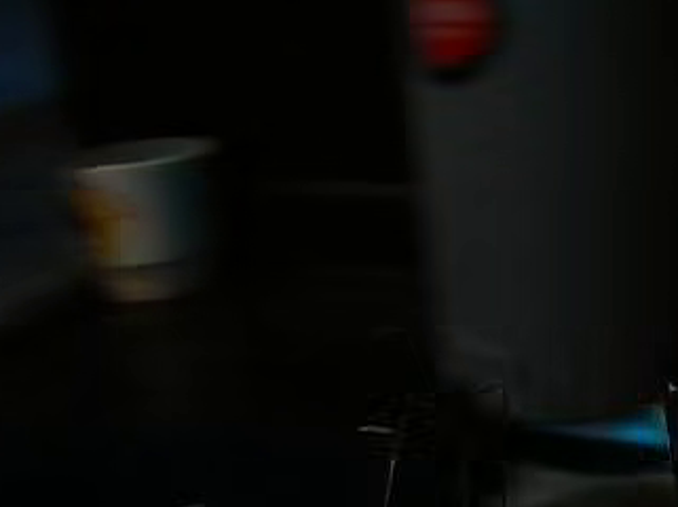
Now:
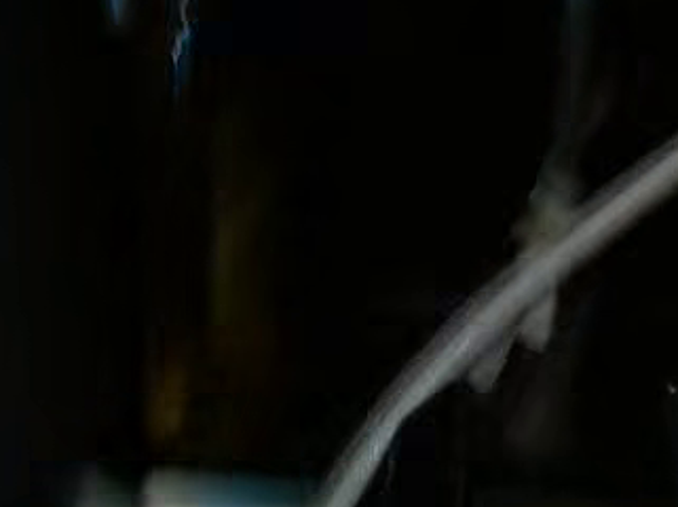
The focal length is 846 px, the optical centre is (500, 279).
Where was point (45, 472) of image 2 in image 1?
[653, 393]
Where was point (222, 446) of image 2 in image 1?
out of view
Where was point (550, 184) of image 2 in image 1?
out of view
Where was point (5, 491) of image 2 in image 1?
[619, 409]
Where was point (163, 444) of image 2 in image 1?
out of view
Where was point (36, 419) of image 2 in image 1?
[652, 341]
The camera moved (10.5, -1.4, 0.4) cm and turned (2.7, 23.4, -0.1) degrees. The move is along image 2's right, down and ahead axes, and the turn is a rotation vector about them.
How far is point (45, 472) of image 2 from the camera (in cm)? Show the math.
Match in image 1: (653, 393)
Lens distortion: small
Without the rotation = (653, 393) rotated by (-2.7, -23.4, 0.1) degrees = (302, 436)
Shift in x = 302 - 45 = 257 px
Pixels from centre = 302 - 500 = -198 px
Depth = (focal length × move right - pixels from centre × move ahead) / shift = (846 × 10.5 - (-198) × 0.4) / 257 = (8883 - (-79.2)) / 257 = 8962.2 / 257 = 34.9 cm
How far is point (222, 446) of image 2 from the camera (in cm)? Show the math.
Match in image 1: out of view, so can't triangulate
Depth by eye ≈ 39.5 cm
